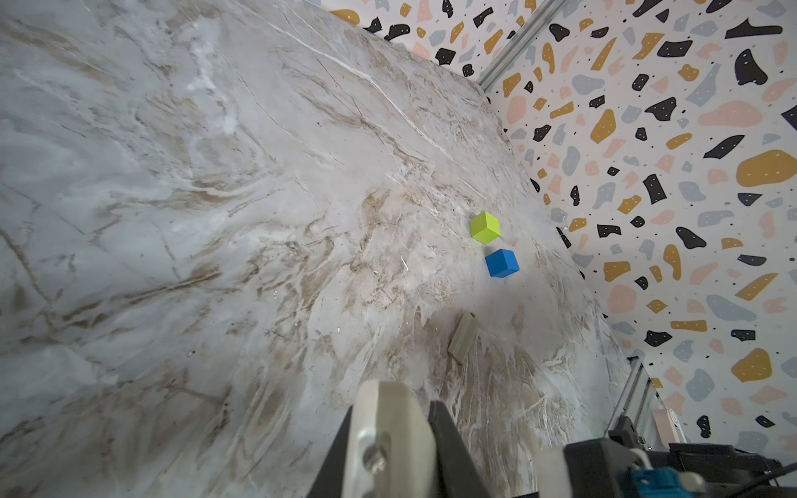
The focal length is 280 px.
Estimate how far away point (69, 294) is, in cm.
15.8
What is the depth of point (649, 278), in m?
0.588
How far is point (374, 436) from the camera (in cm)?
6.3
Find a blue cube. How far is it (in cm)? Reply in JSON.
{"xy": [502, 263], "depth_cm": 39.3}
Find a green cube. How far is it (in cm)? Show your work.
Pixel: (485, 227)
Opposite edges: (472, 236), (497, 219)
Size in pixels = √((497 − 472)² + (236 − 219)²) = 30 px
Physical size ≈ 4.3 cm
Depth = focal length × physical size / size in pixels = 280 × 4.3 / 30 = 40.1 cm
